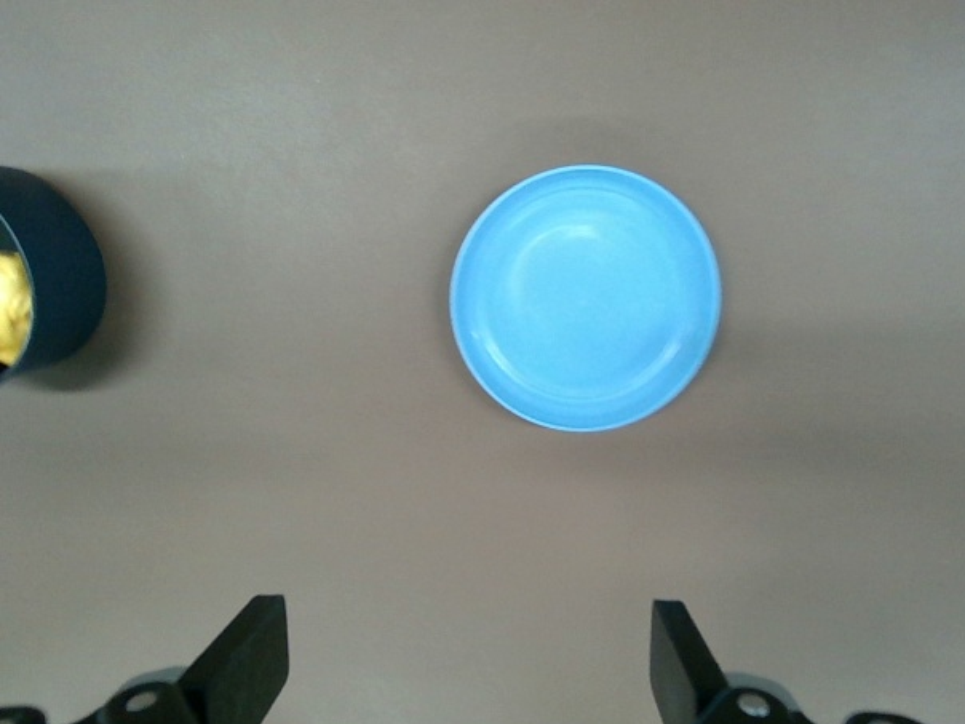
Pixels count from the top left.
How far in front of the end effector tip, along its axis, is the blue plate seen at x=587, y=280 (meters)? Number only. 0.324
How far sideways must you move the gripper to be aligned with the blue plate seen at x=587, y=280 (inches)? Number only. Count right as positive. 2.7
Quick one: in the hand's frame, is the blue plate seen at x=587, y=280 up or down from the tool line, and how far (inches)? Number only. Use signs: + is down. -4.1
